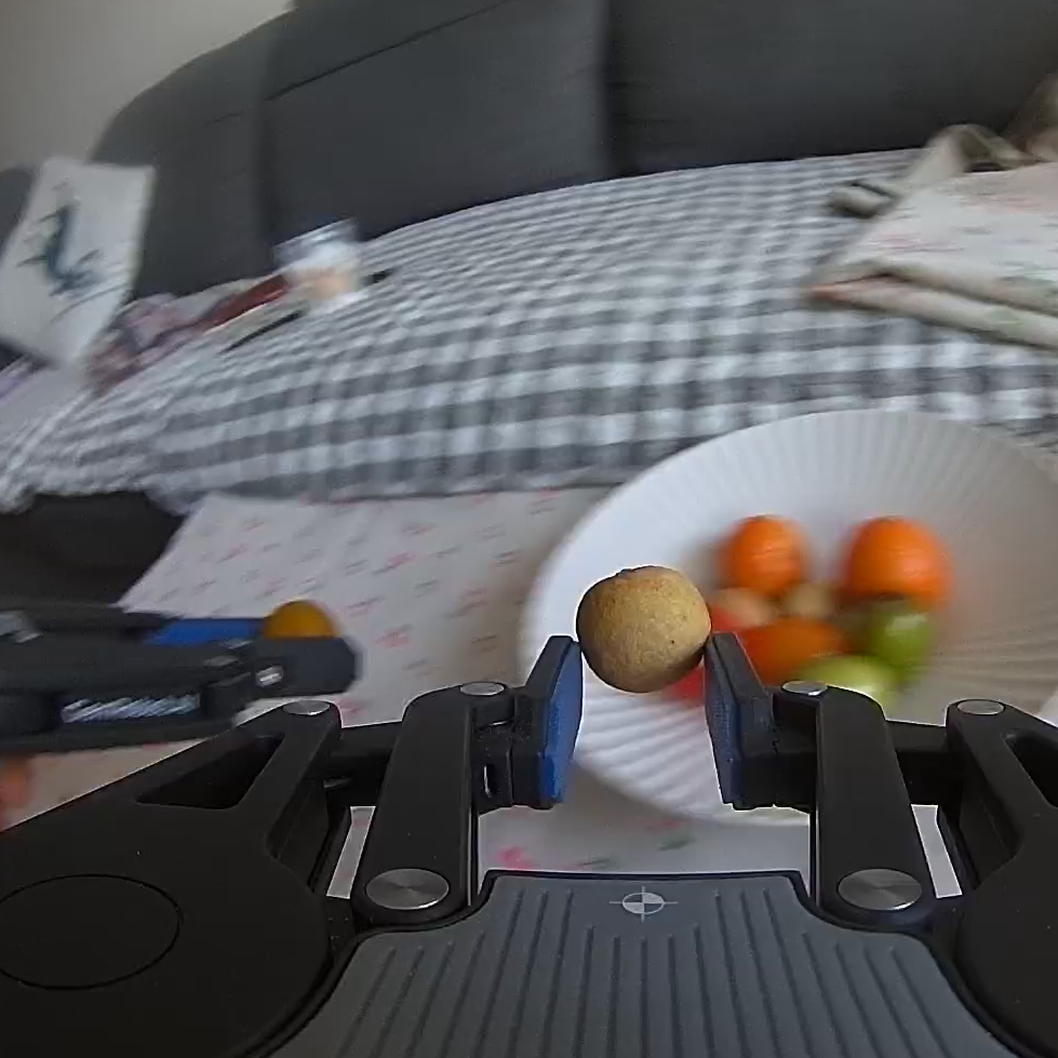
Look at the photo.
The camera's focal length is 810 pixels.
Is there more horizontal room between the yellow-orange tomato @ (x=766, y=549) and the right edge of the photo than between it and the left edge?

No.

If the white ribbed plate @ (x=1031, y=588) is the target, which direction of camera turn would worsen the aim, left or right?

Left.

